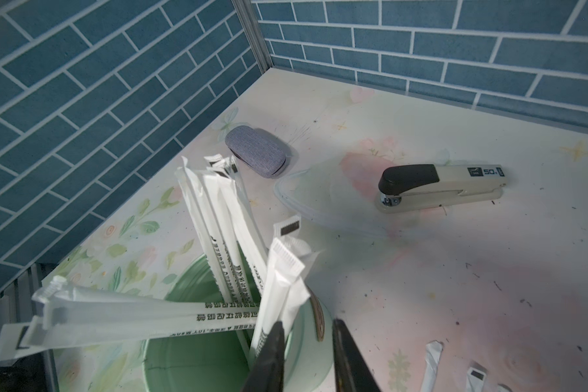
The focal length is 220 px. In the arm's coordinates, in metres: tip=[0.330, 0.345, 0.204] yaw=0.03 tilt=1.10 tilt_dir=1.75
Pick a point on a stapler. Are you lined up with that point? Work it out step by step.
Stapler: at (440, 185)
Going straight down, the gripper lands at: (350, 354)
Error right in the picture ~ 0.133 m
Error up in the picture ~ 0.162 m
Picture right, in the arm's axes = (cos(yaw), sin(yaw)) = (cos(0.03), sin(0.03)) = (1.000, 0.030)
Picture up, in the arm's axes = (-sin(yaw), cos(yaw)) = (-0.030, 1.000)
Move = error right * picture right + error up * picture up = 0.133 * (1.000, 0.030) + 0.162 * (-0.030, 1.000) = (0.128, 0.166) m
Target = tip + move = (0.330, 0.345) + (0.128, 0.166) = (0.458, 0.511) m
Length of the move = sqrt(0.128**2 + 0.166**2) = 0.210 m
Lined up (within 0.02 m)? 0.210 >= 0.02, so no
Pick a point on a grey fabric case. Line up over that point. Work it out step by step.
Grey fabric case: at (256, 149)
Going straight down, the gripper lands at: (350, 354)
Error right in the picture ~ -0.133 m
Error up in the picture ~ 0.297 m
Picture right, in the arm's axes = (cos(yaw), sin(yaw)) = (cos(0.03), sin(0.03)) = (1.000, 0.030)
Picture up, in the arm's axes = (-sin(yaw), cos(yaw)) = (-0.030, 1.000)
Move = error right * picture right + error up * picture up = -0.133 * (1.000, 0.030) + 0.297 * (-0.030, 1.000) = (-0.142, 0.293) m
Target = tip + move = (0.330, 0.345) + (-0.142, 0.293) = (0.188, 0.638) m
Length of the move = sqrt((-0.142)**2 + 0.293**2) = 0.326 m
Already lined up (within 0.02 m)? 0.326 >= 0.02, so no
